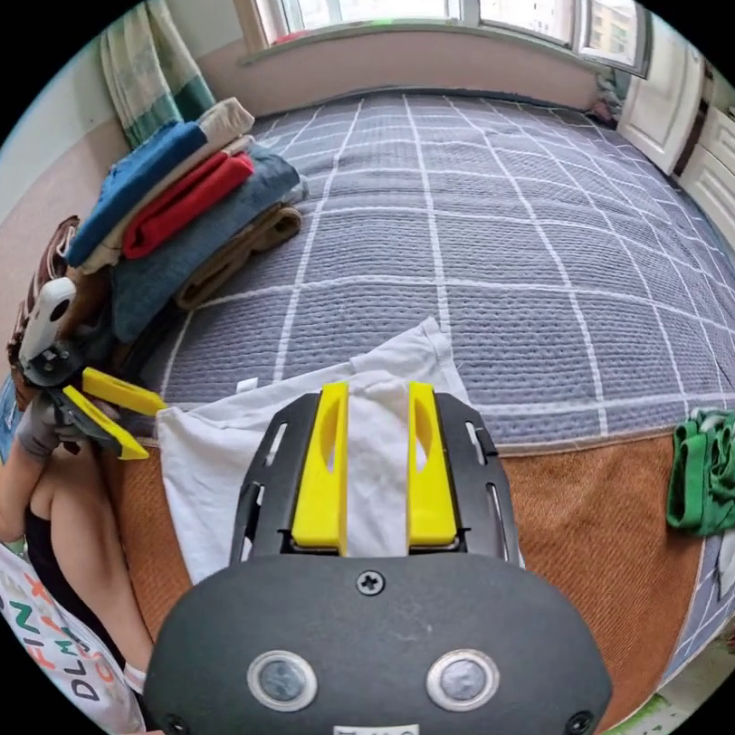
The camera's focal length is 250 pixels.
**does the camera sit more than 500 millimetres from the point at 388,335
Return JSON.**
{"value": false}

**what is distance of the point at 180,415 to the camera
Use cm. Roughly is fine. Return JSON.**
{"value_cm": 33}

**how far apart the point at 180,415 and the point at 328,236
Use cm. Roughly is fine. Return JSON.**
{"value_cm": 41}

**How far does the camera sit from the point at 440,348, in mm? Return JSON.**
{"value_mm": 345}

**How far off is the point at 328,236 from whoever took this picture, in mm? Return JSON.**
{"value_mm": 470}

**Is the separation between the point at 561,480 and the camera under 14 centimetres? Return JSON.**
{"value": false}

